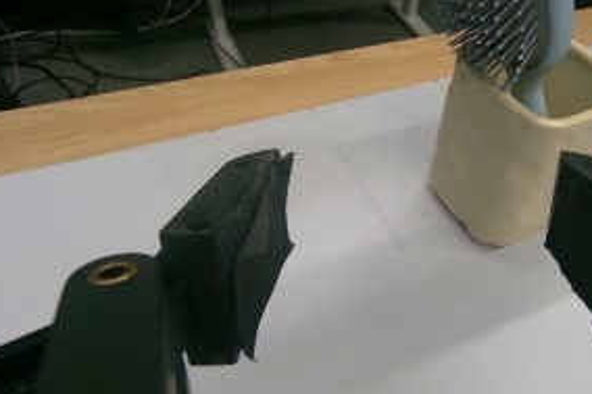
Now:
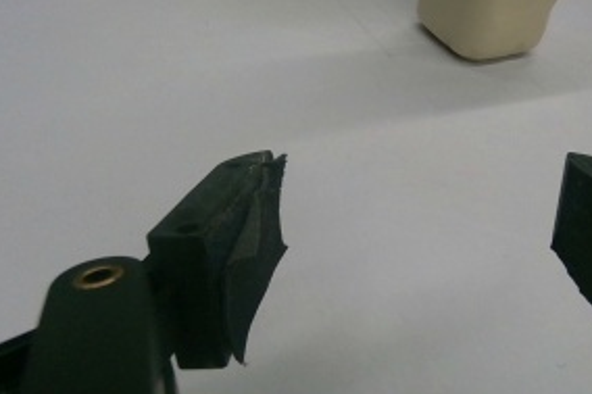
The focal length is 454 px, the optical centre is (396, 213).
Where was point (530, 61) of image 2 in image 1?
hidden
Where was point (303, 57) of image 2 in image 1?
[307, 263]
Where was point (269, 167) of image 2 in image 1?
on the gripper
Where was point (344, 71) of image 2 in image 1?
[353, 282]
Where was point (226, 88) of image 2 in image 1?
hidden
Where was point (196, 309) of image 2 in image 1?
on the gripper
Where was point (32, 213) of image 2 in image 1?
out of view
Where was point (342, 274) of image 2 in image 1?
out of view
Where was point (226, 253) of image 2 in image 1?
on the gripper
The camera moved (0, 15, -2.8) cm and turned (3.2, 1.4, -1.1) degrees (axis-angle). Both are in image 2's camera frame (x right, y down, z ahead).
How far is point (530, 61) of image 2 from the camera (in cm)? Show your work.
Same point in image 1: hidden, so can't triangulate
Estimated depth ≈ 34.9 cm
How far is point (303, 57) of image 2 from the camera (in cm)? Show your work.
Same point in image 1: (307, 263)
Lens distortion: small
With the camera's turn undone = (307, 263) rotated by (-3.2, -1.4, 1.1) degrees = (293, 287)
Disparity in y = 287 - 57 = 230 px
Pixels from centre = 287 - 213 = 74 px
Depth = (focal length * move down - pixels from centre * move ahead) / disparity = (454 * 15 - 74 * (-2.8)) / 230 = (6810 - (-207.2)) / 230 = 7017.2 / 230 = 30.5 cm
